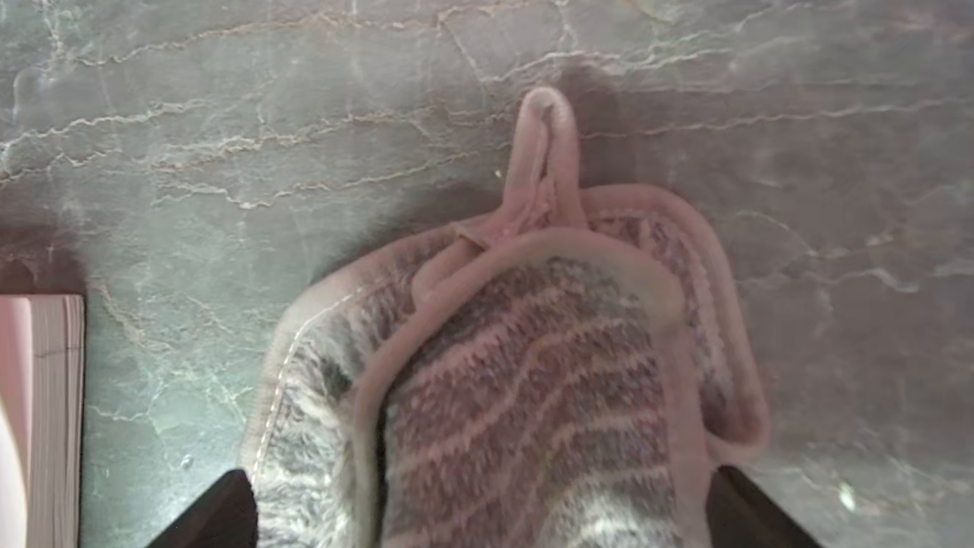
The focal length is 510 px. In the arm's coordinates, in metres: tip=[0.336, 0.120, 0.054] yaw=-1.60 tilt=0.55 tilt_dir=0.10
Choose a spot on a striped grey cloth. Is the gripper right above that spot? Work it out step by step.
Striped grey cloth: at (507, 396)
Where the gripper would land: (484, 480)
Offset right in the picture ≈ 0.005 m
Offset up in the picture ≈ 0.015 m
Picture right, in the arm's axes = (cos(yaw), sin(yaw)) = (cos(-1.60), sin(-1.60)) = (-0.029, -1.000)
Picture up, in the arm's axes = (-sin(yaw), cos(yaw)) = (1.000, -0.029)
Move = offset right · picture right + offset up · picture up = 0.005 · (-0.029, -1.000) + 0.015 · (1.000, -0.029) = (0.015, -0.005) m
Target = tip + move = (0.336, 0.120) + (0.015, -0.005) = (0.351, 0.115) m
Length of the move = √(0.015² + (-0.005)²) = 0.016 m
Lined up (within 0.02 m)? 0.016 < 0.02, so yes
